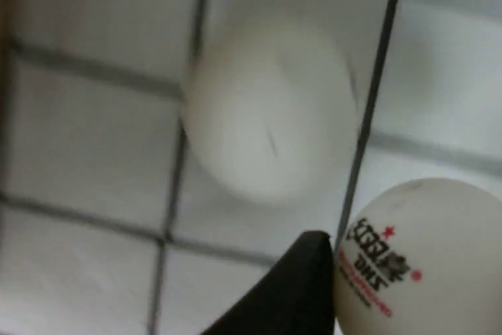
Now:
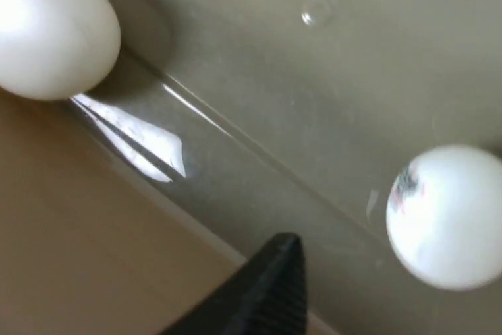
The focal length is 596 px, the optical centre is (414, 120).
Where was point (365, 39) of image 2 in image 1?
out of view
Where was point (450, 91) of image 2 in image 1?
out of view
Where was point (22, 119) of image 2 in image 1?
out of view
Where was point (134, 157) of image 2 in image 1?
out of view
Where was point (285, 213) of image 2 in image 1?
out of view
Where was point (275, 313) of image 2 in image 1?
on the gripper
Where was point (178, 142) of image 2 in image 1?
out of view
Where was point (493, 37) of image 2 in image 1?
out of view
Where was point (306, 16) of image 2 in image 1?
out of view
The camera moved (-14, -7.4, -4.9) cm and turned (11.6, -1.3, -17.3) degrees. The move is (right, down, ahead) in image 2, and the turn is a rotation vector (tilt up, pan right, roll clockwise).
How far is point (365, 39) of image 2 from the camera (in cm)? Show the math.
In image 1: out of view, so can't triangulate
Depth by eye ~ 19.4 cm
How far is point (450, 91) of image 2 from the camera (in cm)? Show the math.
In image 1: out of view, so can't triangulate
Depth by eye ~ 19.3 cm
